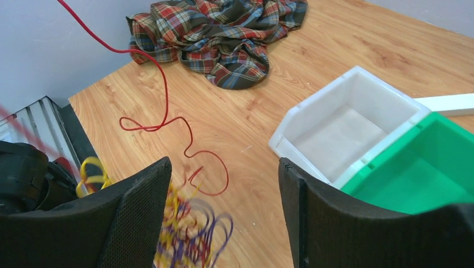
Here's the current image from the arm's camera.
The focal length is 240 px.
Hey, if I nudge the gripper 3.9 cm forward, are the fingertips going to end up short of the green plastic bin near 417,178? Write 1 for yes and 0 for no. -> 1
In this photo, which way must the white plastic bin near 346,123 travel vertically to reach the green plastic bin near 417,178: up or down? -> down
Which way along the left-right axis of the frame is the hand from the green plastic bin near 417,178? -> left
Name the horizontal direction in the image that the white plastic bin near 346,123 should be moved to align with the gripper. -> left
